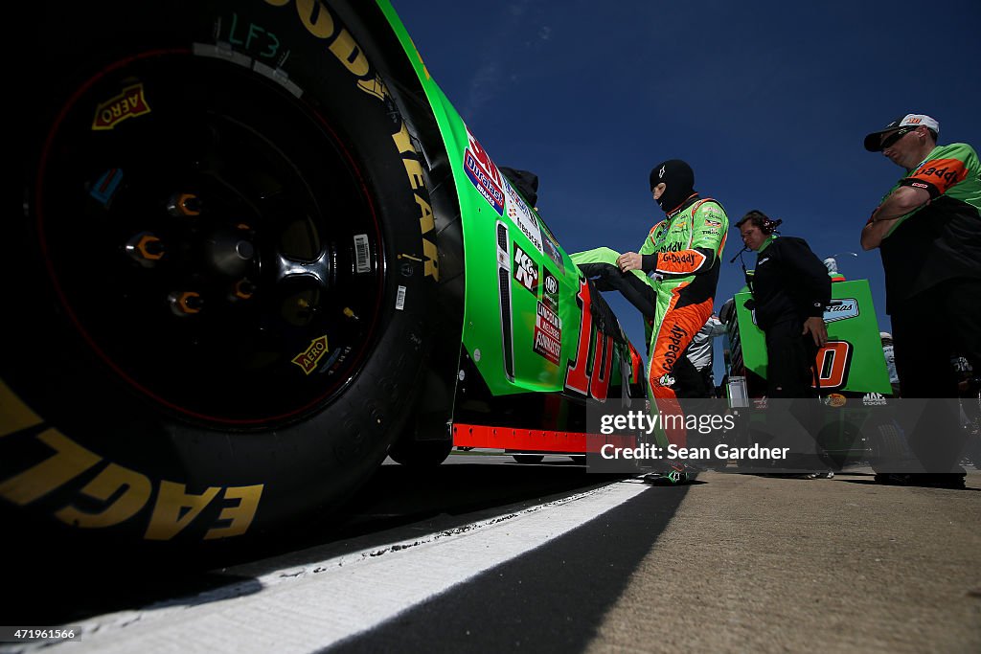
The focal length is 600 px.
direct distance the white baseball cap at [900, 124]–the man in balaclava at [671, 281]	1.14 m
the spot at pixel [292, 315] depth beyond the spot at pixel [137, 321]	0.17 m
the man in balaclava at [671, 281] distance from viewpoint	2.55 m
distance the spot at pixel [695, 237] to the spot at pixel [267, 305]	1.96 m
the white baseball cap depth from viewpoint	2.50 m
